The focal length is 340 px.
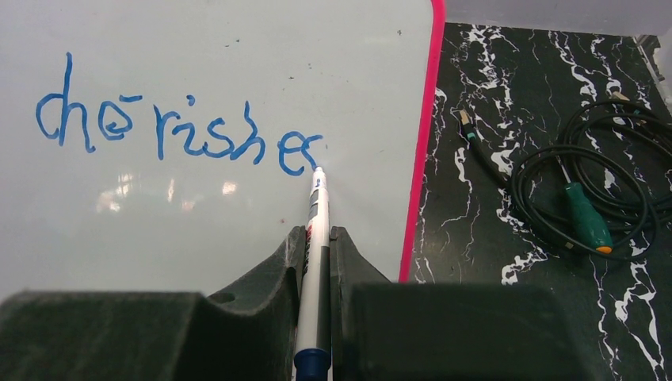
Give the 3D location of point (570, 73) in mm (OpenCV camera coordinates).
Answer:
(353, -182, 512)

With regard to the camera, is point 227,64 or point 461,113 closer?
point 227,64

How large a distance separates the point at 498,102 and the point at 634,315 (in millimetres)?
294

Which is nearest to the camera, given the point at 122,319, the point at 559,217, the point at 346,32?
the point at 122,319

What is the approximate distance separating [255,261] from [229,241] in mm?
22

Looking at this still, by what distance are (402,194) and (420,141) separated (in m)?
0.03

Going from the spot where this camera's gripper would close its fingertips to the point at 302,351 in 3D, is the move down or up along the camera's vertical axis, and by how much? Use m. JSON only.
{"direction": "down", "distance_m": 0.022}

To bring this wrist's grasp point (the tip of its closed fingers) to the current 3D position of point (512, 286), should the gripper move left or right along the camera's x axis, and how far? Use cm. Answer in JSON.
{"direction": "right", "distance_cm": 2.5}

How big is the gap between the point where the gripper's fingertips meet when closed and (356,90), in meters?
0.08

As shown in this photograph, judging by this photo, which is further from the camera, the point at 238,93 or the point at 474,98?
the point at 474,98

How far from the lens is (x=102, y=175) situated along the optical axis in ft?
0.71

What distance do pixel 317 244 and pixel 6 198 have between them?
0.24 metres

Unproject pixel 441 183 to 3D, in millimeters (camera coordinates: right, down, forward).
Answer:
(124, -12, 410)

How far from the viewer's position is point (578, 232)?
35.5 cm

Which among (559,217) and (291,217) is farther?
(559,217)

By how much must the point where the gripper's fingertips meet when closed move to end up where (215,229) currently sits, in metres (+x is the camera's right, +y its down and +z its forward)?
(-0.071, 0.006, 0.076)

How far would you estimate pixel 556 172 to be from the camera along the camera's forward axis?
0.41 m

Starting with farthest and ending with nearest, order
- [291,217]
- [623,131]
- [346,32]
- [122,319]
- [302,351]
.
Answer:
[623,131] > [291,217] > [346,32] > [302,351] > [122,319]

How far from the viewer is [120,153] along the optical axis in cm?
21.1

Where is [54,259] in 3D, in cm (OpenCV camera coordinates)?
(-20.1, 4.7, 24.2)

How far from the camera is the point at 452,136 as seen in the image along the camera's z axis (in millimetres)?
448

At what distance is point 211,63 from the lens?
187 millimetres

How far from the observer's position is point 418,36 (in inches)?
6.78

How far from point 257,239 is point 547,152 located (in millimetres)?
388

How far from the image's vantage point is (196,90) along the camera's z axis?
193 mm

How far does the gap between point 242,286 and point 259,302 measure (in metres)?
0.01

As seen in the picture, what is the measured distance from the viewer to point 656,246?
0.36 m
